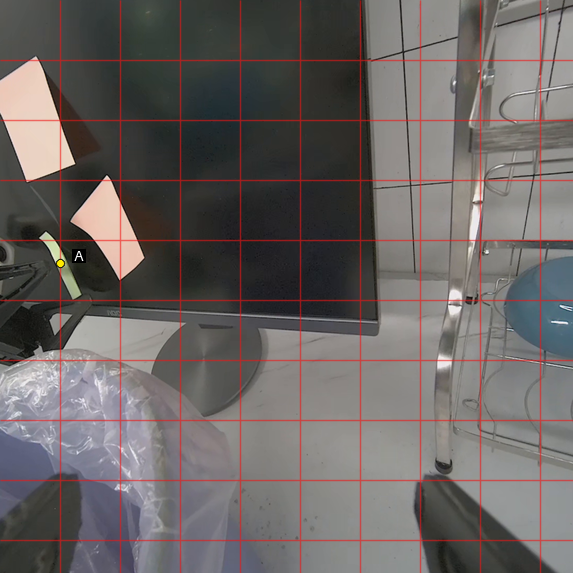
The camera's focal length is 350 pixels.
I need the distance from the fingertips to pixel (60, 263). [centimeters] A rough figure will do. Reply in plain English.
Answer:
40 cm, roughly.
